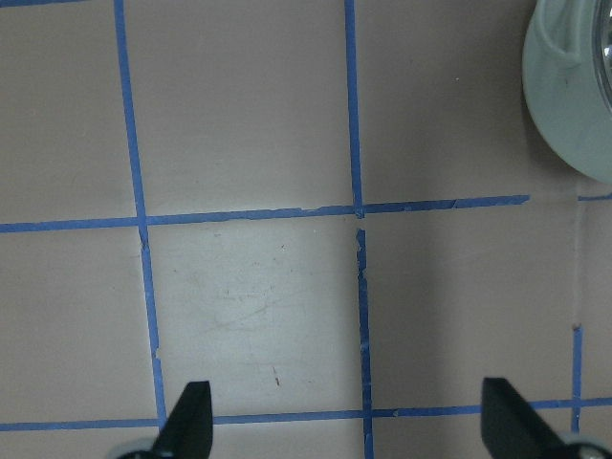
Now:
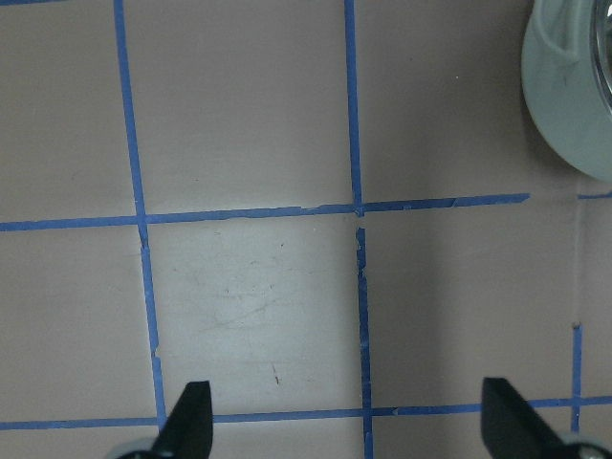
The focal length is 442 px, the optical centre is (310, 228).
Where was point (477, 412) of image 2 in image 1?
[478, 413]
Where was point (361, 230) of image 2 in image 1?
[362, 232]
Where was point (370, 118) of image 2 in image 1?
[370, 119]
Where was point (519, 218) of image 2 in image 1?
[520, 220]
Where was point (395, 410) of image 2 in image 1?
[395, 412]
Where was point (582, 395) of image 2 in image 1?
[582, 396]
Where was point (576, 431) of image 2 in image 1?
[576, 432]
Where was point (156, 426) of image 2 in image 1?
[156, 427]
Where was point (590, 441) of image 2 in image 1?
[590, 441]
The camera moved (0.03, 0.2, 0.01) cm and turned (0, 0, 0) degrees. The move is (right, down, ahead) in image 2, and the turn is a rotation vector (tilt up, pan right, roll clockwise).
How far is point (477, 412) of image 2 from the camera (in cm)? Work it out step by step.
Same point in image 1: (478, 413)
Lens distortion: small
Corrected for the turn = (478, 413) rotated by (0, 0, 0) degrees = (478, 413)
Disparity in x = 478 - 477 = 1 px, too small to triangulate
Estimated depth ≈ 51.3 cm
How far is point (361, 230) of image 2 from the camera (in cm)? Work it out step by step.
Same point in image 1: (362, 232)
Lens distortion: small
Corrected for the turn = (362, 232) rotated by (0, 0, 0) degrees = (362, 232)
Disparity in y = 232 - 230 = 2 px, too small to triangulate
Estimated depth ≈ 48.6 cm
